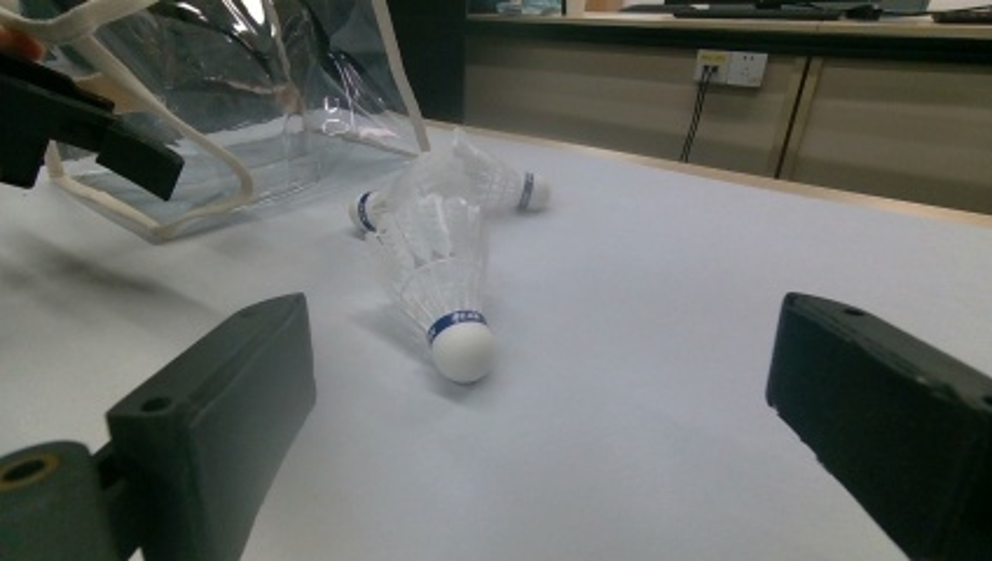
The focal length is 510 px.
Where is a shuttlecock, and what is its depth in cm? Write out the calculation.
Pixel: (424, 241)
Edge pixels: (402, 308), (485, 270)
Span in pixels = √((485 - 402)² + (308 - 270)²) = 91 px
Physical span ≈ 4.0 cm
Depth = focal length · physical span / span in pixels = 510 · 4.0 / 91 = 22.4 cm
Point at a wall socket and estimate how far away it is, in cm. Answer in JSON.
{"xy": [738, 66], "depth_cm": 134.3}
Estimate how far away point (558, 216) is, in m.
0.363
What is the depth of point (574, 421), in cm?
19.0
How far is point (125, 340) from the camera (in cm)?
23.7
